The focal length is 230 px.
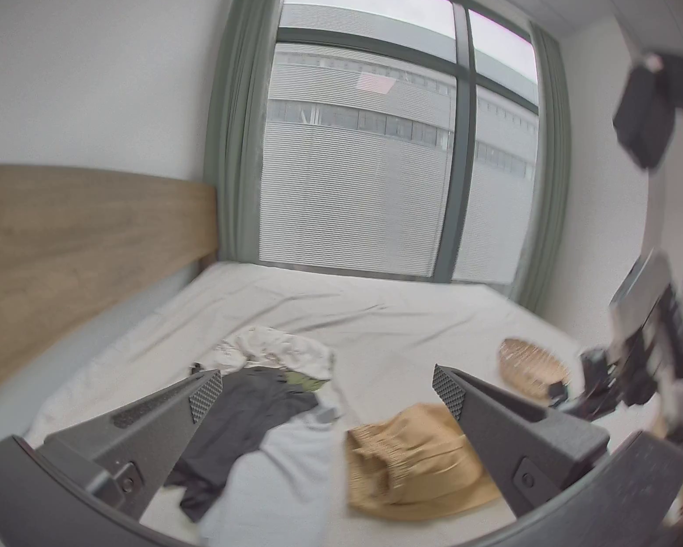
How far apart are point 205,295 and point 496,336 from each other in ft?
4.164

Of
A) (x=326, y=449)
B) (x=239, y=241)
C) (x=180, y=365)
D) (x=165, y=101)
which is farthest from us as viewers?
(x=239, y=241)

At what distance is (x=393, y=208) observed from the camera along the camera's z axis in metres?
1.524

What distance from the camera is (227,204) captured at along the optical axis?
3.937 feet

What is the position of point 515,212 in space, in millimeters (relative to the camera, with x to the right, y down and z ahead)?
(1420, -465, 1566)

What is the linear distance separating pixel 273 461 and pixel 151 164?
1025 mm

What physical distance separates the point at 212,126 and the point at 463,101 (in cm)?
175.5

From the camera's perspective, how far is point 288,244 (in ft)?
4.800

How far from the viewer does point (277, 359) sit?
563 mm

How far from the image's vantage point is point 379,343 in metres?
0.770

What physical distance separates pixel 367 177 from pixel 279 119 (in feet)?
2.286

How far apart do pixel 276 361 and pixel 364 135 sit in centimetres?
143.1

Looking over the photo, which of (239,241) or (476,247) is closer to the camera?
(239,241)

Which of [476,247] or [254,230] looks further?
[476,247]

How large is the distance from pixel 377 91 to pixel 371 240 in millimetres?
1053

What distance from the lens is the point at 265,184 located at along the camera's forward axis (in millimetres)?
1345

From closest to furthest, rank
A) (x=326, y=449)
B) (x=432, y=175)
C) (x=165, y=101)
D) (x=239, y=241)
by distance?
(x=326, y=449) → (x=165, y=101) → (x=239, y=241) → (x=432, y=175)

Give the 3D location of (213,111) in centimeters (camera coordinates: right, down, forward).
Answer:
(-74.8, -95.3, 102.2)

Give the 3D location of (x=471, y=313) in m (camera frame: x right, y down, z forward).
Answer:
(0.692, 0.218, 1.128)

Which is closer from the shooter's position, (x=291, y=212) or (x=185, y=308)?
(x=185, y=308)

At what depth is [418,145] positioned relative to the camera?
4.677 ft

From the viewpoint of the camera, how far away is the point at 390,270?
1.640 meters

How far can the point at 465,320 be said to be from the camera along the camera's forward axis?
40.75 inches
